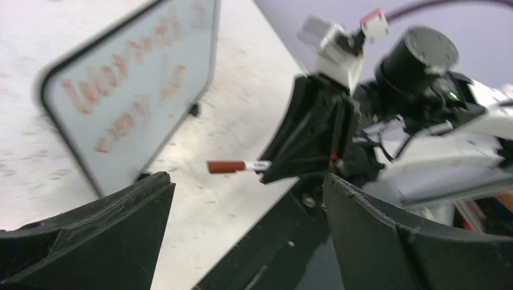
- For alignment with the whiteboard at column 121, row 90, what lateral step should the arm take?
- 12.4 cm to the left
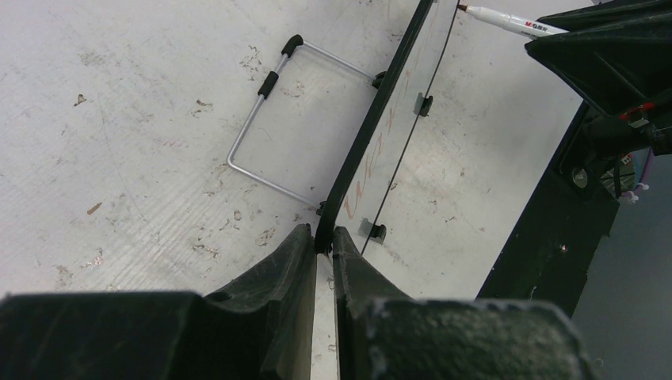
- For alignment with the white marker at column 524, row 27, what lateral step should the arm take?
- 13.0 cm to the right
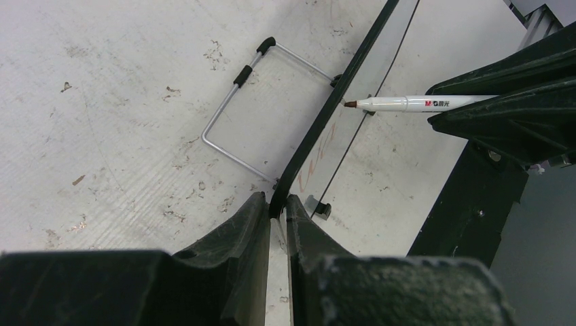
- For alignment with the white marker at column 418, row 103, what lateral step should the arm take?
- 8.2 cm to the right
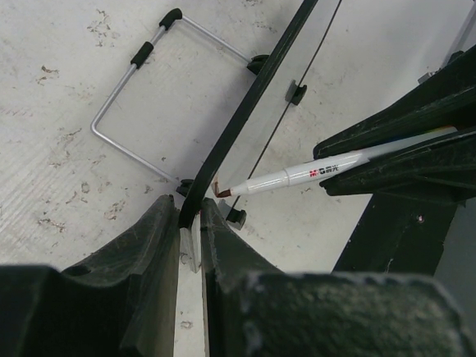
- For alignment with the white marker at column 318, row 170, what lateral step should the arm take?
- 6.3 cm to the right
